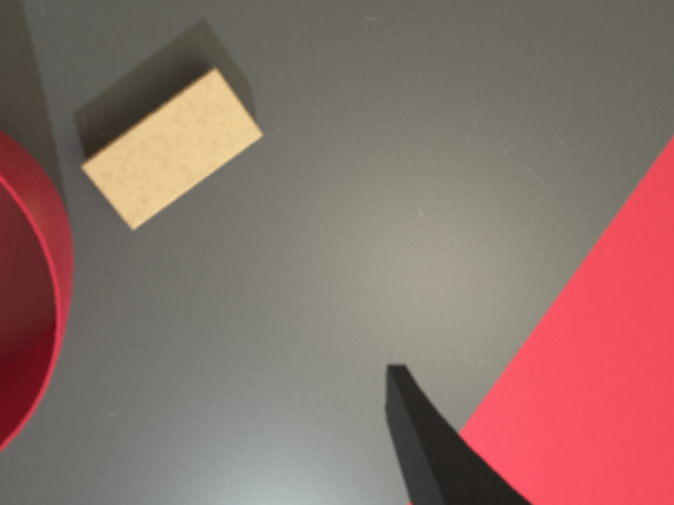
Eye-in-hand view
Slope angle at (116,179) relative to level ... 0°
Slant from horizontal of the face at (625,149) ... 0°
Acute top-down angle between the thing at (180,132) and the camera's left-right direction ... 34°
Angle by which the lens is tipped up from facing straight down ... 21°
